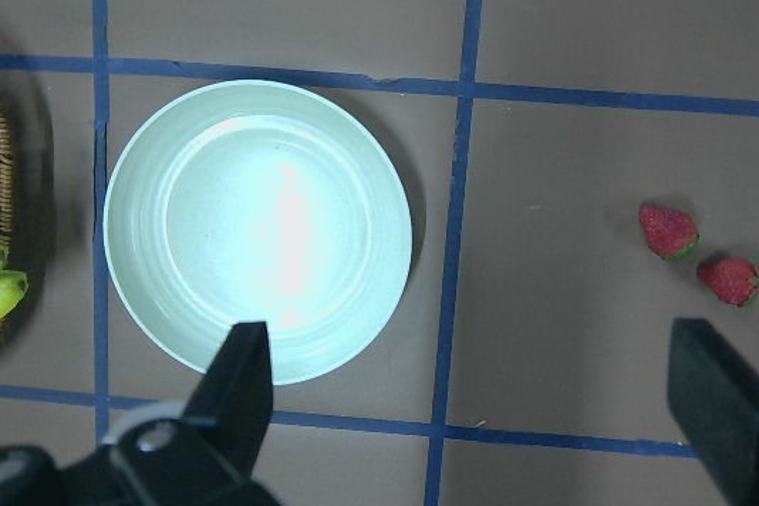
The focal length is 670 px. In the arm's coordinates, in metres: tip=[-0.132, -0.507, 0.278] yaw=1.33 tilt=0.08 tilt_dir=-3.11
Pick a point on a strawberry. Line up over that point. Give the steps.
Strawberry: at (670, 232)
Where the gripper would land: (457, 177)
Error right in the image: about 0.128 m
Error up in the image: about -0.032 m
Image right, in the arm's axes = (cos(yaw), sin(yaw)) = (cos(1.33), sin(1.33)) = (0.238, 0.971)
Image up, in the arm's axes = (-sin(yaw), cos(yaw)) = (-0.971, 0.238)
Move = error right * image right + error up * image up = 0.128 * (0.238, 0.971) + (-0.032) * (-0.971, 0.238) = (0.062, 0.117) m
Goal = tip + move = (-0.132, -0.507) + (0.062, 0.117) = (-0.070, -0.390) m
Length of the move = sqrt(0.062^2 + 0.117^2) = 0.132 m
Already lined up (within 0.02 m)? 0.132 >= 0.02, so no
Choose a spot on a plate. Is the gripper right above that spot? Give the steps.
Plate: at (256, 203)
Where the gripper would land: (457, 177)
Error right in the image: about -0.131 m
Error up in the image: about -0.015 m
Image right, in the arm's axes = (cos(yaw), sin(yaw)) = (cos(1.33), sin(1.33)) = (0.238, 0.971)
Image up, in the arm's axes = (-sin(yaw), cos(yaw)) = (-0.971, 0.238)
Move = error right * image right + error up * image up = -0.131 * (0.238, 0.971) + (-0.015) * (-0.971, 0.238) = (-0.017, -0.131) m
Goal = tip + move = (-0.132, -0.507) + (-0.017, -0.131) = (-0.149, -0.638) m
Length of the move = sqrt((-0.017)^2 + (-0.131)^2) = 0.132 m
Lined up (within 0.02 m)? 0.132 >= 0.02, so no
